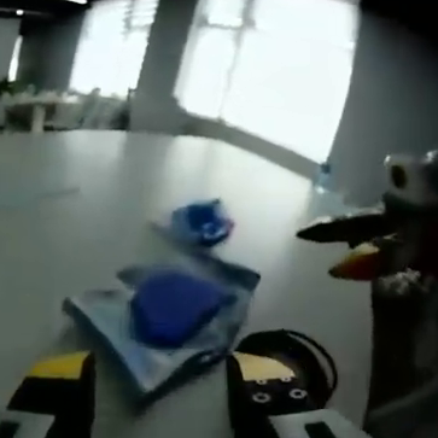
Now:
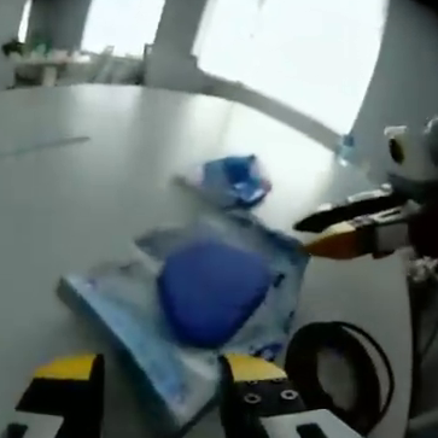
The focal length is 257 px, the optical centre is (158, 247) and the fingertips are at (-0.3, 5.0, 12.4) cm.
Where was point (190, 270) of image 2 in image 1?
[159, 294]
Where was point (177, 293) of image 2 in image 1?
[149, 311]
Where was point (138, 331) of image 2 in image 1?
[118, 335]
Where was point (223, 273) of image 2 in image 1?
[183, 296]
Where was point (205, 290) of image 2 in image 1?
[168, 308]
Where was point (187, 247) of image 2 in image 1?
[157, 278]
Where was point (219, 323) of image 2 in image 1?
[179, 331]
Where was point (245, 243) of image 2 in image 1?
[204, 273]
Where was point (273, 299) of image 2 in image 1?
[223, 314]
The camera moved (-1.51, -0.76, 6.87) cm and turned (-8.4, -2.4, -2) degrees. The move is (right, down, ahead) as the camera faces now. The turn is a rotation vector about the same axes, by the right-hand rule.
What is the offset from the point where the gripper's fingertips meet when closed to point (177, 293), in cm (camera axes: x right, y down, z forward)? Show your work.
Match in image 1: (149, 311)
Lens distortion: small
Without the rotation = (149, 311) rotated by (8.4, 2.4, 2) degrees = (158, 272)
Disparity in y = 272 − 293 = -21 px
Pixels from centre = 272 − 247 = 25 px
Depth = (focal length × move down − pixels from centre × move ahead) / disparity = (257 × (-0.76) − 25 × 6.87) / (-21) = (-195.32 − 171.75) / (-21) = -367.07 / (-21) = 17.5 cm
Right of the camera = (x − centre x) × depth / focal length = (177 − 158) × 17.5 / 257 = 1.3 cm
Down from the camera = (y − centre y) × depth / focal length = (293 − 247) × 17.5 / 257 = 3.1 cm
From the fingertips = (right, down, depth) − fingertips = (1.3, 3.1, 17.5) − (-0.3, 5.0, 12.4) = (1.6, -1.9, 5.1) cm
Between the fingers? no
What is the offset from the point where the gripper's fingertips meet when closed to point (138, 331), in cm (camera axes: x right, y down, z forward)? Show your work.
Match in image 1: (118, 335)
Lens distortion: small
Without the rotation = (118, 335) rotated by (8.4, 2.4, 2) degrees = (128, 293)
Disparity in y = 293 − 331 = -38 px
Pixels from centre = 293 − 247 = 46 px
Depth = (focal length × move down − pixels from centre × move ahead) / disparity = (257 × (-0.76) − 46 × 6.87) / (-38) = (-195.32 − 316.02) / (-38) = -511.34 / (-38) = 13.5 cm
Right of the camera = (x − centre x) × depth / focal length = (138 − 158) × 13.5 / 257 = -1.1 cm
Down from the camera = (y − centre y) × depth / focal length = (331 − 247) × 13.5 / 257 = 4.4 cm
From the fingertips = (right, down, depth) − fingertips = (-1.1, 4.4, 13.5) − (-0.3, 5.0, 12.4) = (-0.8, -0.6, 1.1) cm
Between the fingers? maybe
